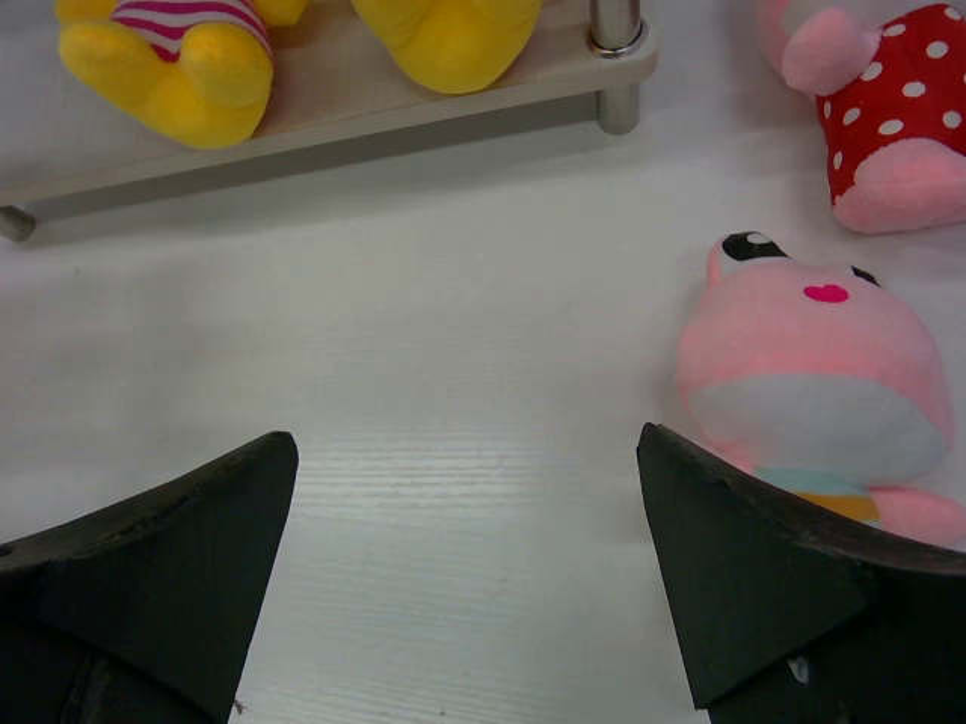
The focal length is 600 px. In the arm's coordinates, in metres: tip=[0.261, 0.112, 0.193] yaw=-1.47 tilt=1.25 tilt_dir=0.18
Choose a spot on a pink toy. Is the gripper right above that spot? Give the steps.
Pink toy: at (808, 362)
Where the gripper would land: (562, 520)
Error right in the image ~ 0.104 m
Error up in the image ~ 0.040 m
Image right, in the arm's axes = (cos(yaw), sin(yaw)) = (cos(-1.47), sin(-1.47)) = (0.101, -0.995)
Image up, in the arm's axes = (-sin(yaw), cos(yaw)) = (0.995, 0.101)
Move = error right * image right + error up * image up = 0.104 * (0.101, -0.995) + 0.040 * (0.995, 0.101) = (0.050, -0.099) m
Goal = tip + move = (0.261, 0.112) + (0.050, -0.099) = (0.311, 0.013) m
Distance to move = sqrt(0.050**2 + (-0.099)**2) = 0.111 m
Lined up (within 0.02 m)? 0.111 >= 0.02, so no
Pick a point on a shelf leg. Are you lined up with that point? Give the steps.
Shelf leg: at (612, 46)
Where the gripper would land: (562, 520)
Error right in the image ~ 0.050 m
Error up in the image ~ 0.221 m
Image right, in the arm's axes = (cos(yaw), sin(yaw)) = (cos(-1.47), sin(-1.47)) = (0.101, -0.995)
Image up, in the arm's axes = (-sin(yaw), cos(yaw)) = (0.995, 0.101)
Move = error right * image right + error up * image up = 0.050 * (0.101, -0.995) + 0.221 * (0.995, 0.101) = (0.225, -0.027) m
Goal = tip + move = (0.261, 0.112) + (0.225, -0.027) = (0.486, 0.085) m
Distance to move = sqrt(0.225**2 + (-0.027)**2) = 0.227 m
Lined up (within 0.02 m)? 0.227 >= 0.02, so no
